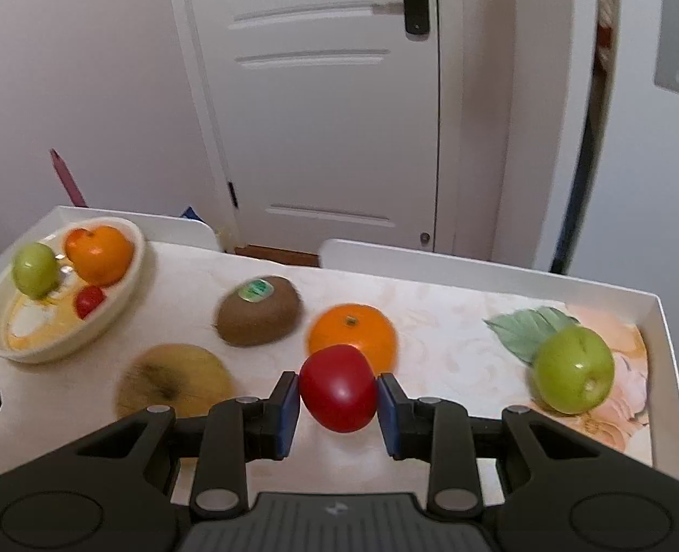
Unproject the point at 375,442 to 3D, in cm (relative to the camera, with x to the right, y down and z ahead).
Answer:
(2.1, 9.7, 22.2)

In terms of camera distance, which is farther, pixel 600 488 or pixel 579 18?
pixel 579 18

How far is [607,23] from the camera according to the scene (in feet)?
0.649

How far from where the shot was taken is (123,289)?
301mm

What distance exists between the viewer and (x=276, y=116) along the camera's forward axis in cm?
120.6

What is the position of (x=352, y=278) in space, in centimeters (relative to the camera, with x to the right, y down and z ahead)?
(1.1, 0.2, 32.2)

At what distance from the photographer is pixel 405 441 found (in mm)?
95

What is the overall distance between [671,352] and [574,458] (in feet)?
0.682

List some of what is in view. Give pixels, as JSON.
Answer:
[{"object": "floral tablecloth", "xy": [600, 323]}]

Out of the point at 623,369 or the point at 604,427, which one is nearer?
the point at 604,427

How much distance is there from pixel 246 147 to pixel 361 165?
1.346ft

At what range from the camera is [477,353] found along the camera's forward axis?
26.3cm

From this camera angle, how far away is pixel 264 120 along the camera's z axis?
122.7 centimetres

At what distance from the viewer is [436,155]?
1115mm

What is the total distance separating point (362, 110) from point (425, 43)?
0.901ft

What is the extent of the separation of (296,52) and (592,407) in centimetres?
113.9

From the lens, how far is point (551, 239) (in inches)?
12.76

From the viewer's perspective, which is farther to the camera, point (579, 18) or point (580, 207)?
point (580, 207)
